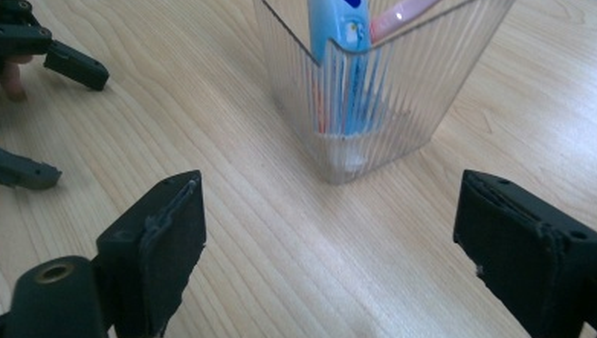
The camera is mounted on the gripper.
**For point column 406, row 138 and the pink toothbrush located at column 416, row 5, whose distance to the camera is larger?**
point column 406, row 138

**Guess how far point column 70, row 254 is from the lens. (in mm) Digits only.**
195

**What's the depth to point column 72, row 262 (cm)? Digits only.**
6.4

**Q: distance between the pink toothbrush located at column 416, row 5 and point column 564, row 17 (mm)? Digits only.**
231

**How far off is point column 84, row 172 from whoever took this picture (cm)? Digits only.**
22.6

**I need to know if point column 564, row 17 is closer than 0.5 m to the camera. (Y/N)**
Y.

